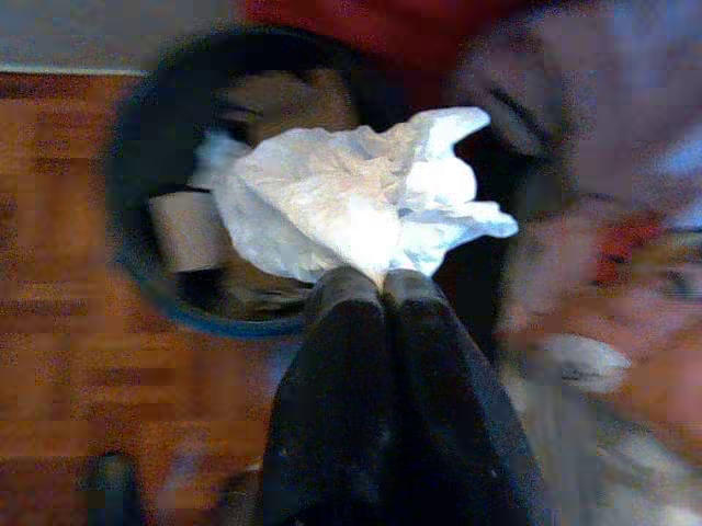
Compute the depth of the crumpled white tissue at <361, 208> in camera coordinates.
About 3.9 inches.

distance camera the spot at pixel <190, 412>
About 24.2 inches.

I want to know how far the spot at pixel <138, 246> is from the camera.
About 16.0 inches.

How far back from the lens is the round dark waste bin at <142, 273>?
About 15.0 inches.

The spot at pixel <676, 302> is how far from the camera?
About 10.1 inches.

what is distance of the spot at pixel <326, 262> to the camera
About 3.8 inches.

